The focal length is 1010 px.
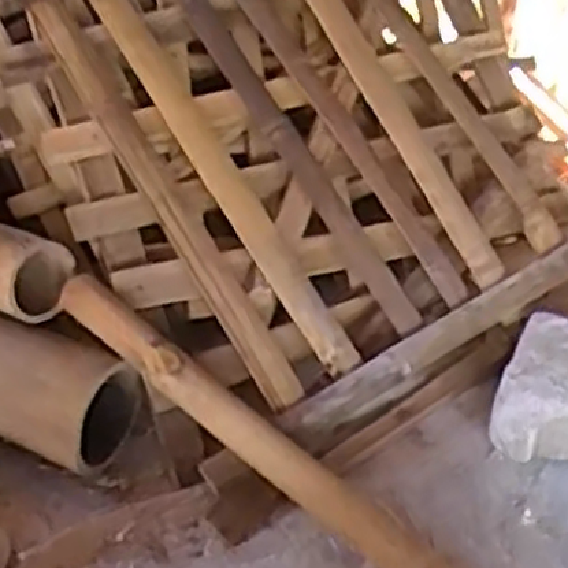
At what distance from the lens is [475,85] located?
120.7cm

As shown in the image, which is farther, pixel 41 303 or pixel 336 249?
pixel 336 249

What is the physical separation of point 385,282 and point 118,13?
378mm

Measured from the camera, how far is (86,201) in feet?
3.260

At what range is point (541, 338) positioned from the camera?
0.926m

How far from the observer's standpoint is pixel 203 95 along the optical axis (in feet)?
3.423

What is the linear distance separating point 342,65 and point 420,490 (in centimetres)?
45.3

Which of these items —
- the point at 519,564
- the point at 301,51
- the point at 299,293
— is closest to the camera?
the point at 519,564

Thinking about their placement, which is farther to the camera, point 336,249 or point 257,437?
point 336,249

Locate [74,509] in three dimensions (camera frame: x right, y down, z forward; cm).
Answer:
(-18.3, 20.0, 92.1)

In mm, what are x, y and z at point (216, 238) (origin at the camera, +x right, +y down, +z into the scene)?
(-63, -44, 993)

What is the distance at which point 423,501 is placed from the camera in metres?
0.888

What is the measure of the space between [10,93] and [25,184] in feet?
0.332

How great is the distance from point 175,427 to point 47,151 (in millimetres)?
299

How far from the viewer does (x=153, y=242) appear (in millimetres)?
989

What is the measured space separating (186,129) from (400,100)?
0.231m

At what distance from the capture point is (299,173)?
1.022 metres

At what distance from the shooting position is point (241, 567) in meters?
0.855

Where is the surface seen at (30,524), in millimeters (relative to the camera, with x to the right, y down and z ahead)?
(-221, 213, 922)

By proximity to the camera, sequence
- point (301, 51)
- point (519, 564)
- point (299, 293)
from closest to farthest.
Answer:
point (519, 564)
point (299, 293)
point (301, 51)

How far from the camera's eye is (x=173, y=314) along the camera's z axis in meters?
0.973

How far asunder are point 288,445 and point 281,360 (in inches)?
3.26

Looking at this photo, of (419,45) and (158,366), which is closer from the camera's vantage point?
(158,366)
